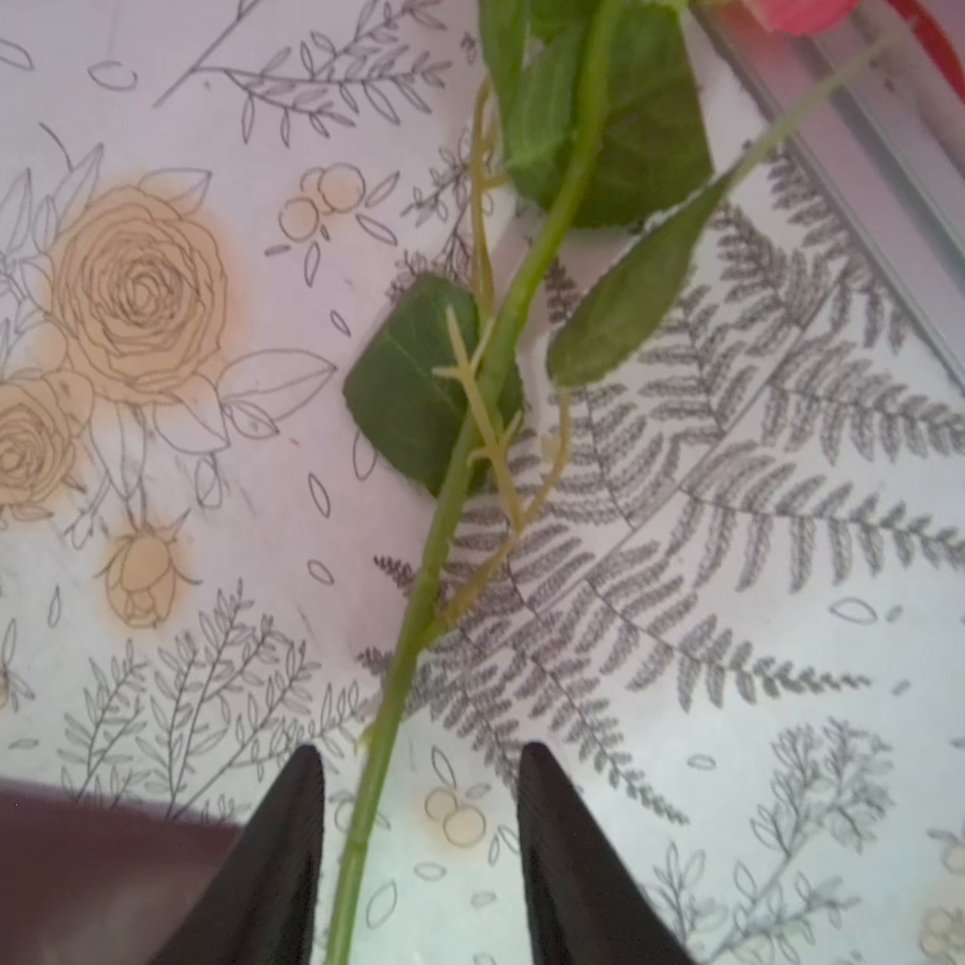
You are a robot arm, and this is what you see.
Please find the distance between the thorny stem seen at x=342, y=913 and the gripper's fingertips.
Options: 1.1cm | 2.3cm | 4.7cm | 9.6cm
4.7cm
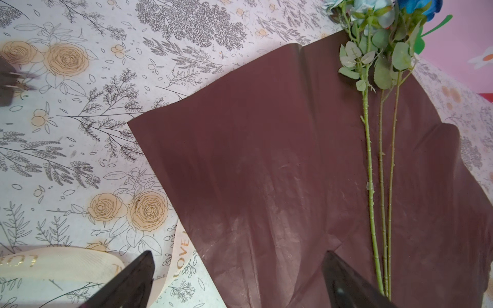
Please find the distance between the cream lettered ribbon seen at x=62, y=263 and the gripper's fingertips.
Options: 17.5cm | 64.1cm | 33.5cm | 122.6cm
17.5cm
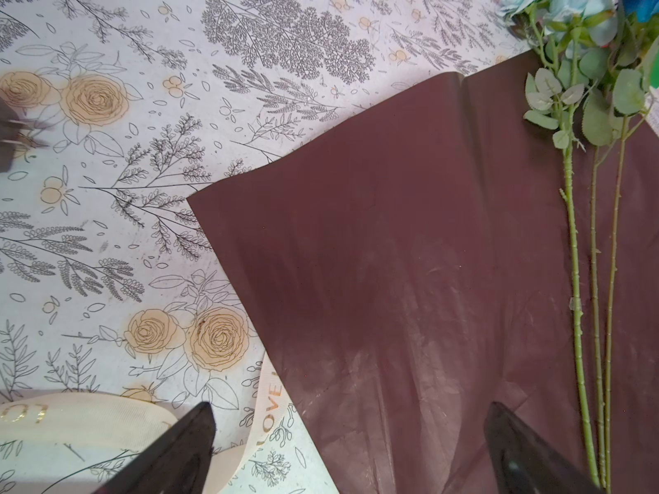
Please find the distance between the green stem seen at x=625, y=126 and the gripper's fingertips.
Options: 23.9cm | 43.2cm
43.2cm
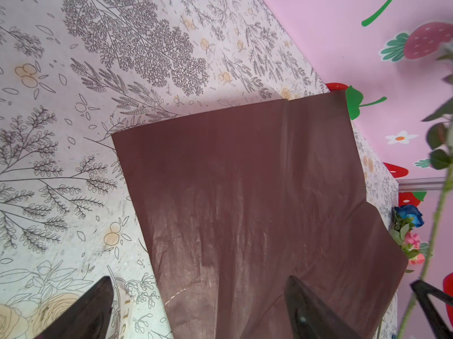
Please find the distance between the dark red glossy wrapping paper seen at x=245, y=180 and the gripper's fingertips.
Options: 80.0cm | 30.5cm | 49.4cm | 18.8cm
18.8cm
